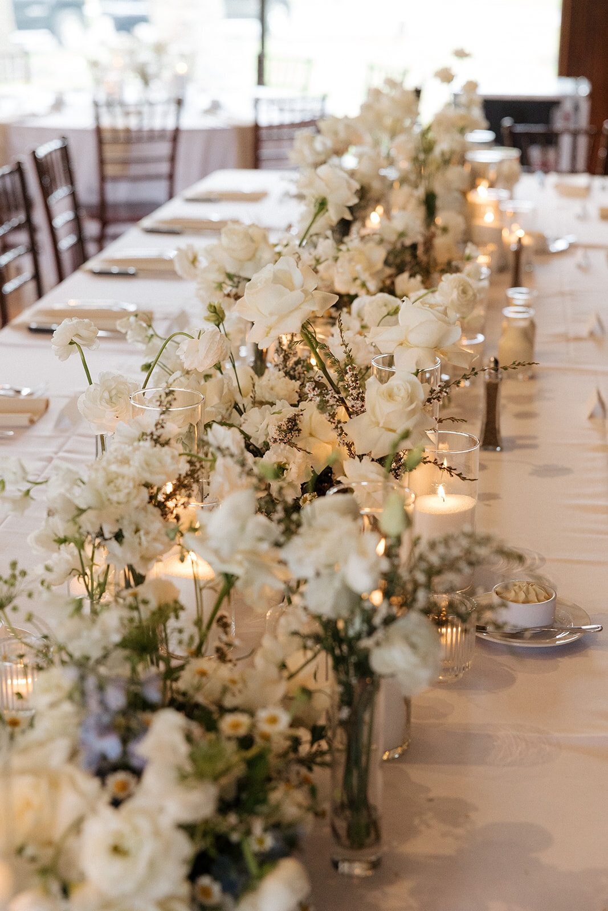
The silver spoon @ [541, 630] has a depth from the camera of 1.6 m.
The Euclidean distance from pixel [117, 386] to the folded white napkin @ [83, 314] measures 1.1 m.
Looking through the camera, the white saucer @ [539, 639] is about 1.6 m away.
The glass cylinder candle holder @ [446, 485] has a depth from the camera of 1.7 m.
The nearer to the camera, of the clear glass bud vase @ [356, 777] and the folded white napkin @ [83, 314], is the clear glass bud vase.
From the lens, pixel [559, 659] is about 1.6 m away.
